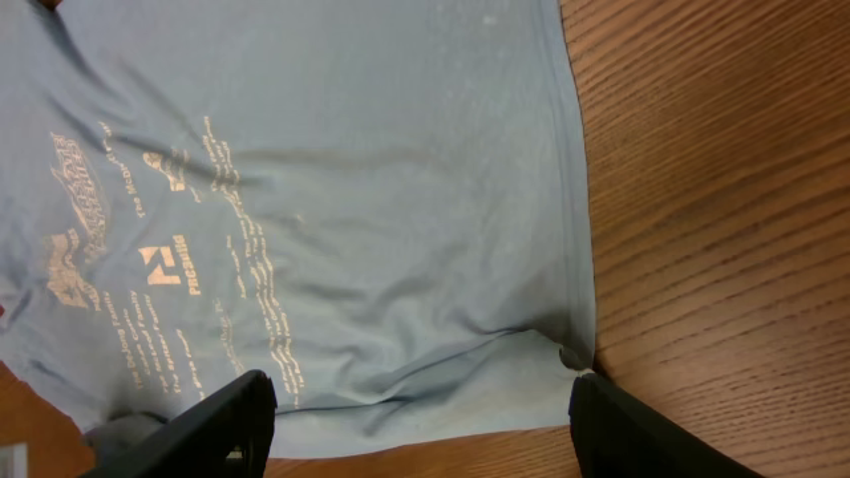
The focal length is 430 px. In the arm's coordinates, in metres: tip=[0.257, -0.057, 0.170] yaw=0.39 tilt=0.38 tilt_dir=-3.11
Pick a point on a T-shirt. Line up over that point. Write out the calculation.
T-shirt: pixel (294, 183)
Going straight down, the gripper lands at: (529, 212)
Offset right in the image: about -0.169 m
Offset up in the image: about 0.007 m
Image right, in the arm's axes = (cos(yaw), sin(yaw)) = (cos(0.39), sin(0.39)) = (0.925, 0.380)
Image up, in the arm's axes = (-sin(yaw), cos(yaw)) = (-0.380, 0.925)
Move = offset right * image right + offset up * image up = -0.169 * (0.925, 0.380) + 0.007 * (-0.380, 0.925) = (-0.159, -0.058) m
Goal = tip + move = (0.257, -0.057) + (-0.159, -0.058) = (0.098, -0.115) m
Length of the move = sqrt((-0.159)^2 + (-0.058)^2) = 0.169 m
Already lined up (within 0.02 m)? 0.169 >= 0.02, so no
